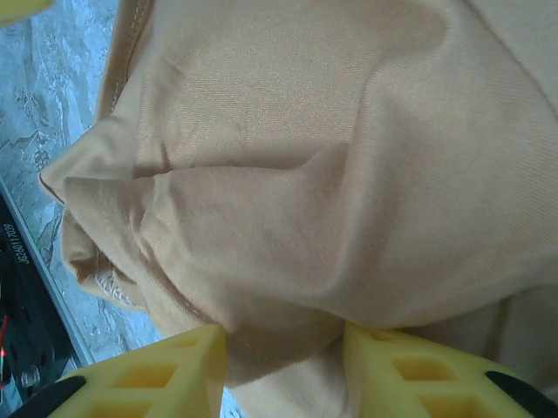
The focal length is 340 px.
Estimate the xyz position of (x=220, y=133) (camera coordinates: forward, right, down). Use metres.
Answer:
(0.115, -0.020, -0.026)

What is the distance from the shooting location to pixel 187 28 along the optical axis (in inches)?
4.72

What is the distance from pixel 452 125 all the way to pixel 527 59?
20mm

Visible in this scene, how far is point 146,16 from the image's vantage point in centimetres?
15.0

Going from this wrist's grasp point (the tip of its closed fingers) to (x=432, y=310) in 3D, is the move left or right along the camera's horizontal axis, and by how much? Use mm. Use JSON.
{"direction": "right", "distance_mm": 33}

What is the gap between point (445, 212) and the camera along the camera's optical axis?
72 millimetres

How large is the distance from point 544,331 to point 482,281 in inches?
0.78

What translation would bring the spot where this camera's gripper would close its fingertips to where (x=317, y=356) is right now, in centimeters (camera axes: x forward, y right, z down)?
(0.1, 0.9, 0.5)

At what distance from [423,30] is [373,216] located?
46 mm

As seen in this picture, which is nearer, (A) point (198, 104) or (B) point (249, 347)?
(B) point (249, 347)

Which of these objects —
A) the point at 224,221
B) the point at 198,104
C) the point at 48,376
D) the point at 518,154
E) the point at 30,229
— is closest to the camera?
the point at 518,154

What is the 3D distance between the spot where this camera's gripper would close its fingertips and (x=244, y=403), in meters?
0.036

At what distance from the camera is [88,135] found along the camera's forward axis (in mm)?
164

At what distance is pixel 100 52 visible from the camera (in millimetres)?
186

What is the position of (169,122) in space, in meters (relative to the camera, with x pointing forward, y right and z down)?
(0.125, -0.041, -0.032)

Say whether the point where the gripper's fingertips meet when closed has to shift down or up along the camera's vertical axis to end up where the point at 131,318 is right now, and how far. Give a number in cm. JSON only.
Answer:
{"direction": "down", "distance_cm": 2.0}

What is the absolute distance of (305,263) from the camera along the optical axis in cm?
7.8

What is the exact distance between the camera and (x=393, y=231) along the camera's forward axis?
0.240 ft

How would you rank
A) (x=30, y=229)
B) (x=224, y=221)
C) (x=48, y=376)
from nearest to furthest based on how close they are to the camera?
(x=224, y=221) → (x=48, y=376) → (x=30, y=229)

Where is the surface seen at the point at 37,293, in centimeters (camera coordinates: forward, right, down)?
(22.8, -16.4, 5.7)

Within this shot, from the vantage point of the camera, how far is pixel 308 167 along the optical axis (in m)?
0.084

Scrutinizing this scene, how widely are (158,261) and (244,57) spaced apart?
70 millimetres

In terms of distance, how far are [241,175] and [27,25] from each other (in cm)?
26.2

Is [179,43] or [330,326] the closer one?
[330,326]

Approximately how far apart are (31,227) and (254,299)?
0.767 ft

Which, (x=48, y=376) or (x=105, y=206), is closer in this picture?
(x=105, y=206)

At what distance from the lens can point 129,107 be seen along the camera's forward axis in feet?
0.501
